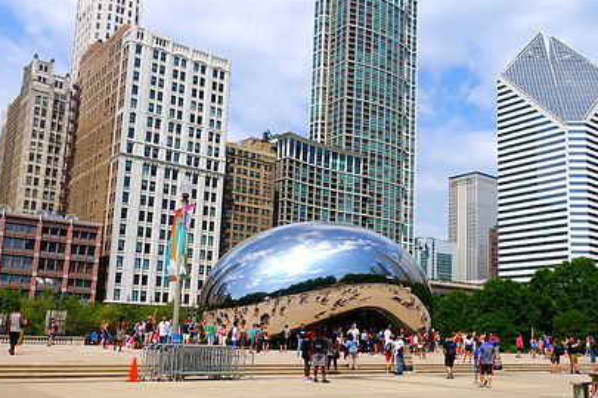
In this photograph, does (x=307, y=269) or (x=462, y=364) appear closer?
(x=462, y=364)

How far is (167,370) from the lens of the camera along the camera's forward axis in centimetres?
1985

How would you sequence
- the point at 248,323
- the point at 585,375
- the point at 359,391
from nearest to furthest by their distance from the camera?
the point at 359,391
the point at 585,375
the point at 248,323

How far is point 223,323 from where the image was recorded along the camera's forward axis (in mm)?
39537

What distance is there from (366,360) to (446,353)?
9884mm

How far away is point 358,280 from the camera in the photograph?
39.7 m

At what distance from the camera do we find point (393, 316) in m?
42.0

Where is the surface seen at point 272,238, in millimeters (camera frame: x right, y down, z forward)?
(-1709, 2653, 42207)

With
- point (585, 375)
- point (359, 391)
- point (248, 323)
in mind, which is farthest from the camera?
point (248, 323)

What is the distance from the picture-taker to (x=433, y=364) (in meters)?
31.0

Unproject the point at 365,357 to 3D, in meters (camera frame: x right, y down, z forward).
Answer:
(3.89, 9.31, 36.27)

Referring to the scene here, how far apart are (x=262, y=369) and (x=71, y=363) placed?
22.2 feet

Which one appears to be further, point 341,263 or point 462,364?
point 341,263

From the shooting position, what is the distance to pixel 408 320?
1679 inches

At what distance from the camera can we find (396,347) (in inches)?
994

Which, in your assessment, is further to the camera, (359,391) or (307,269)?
(307,269)

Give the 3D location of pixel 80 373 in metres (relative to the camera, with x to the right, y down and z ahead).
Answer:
(-7.09, 5.75, 21.14)

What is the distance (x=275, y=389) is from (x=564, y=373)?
1869 centimetres

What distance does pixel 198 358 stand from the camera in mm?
20447

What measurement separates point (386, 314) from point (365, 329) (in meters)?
1.72

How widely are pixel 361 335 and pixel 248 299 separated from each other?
7.66m

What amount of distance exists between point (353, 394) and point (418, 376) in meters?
9.62

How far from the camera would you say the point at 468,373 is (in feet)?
92.2
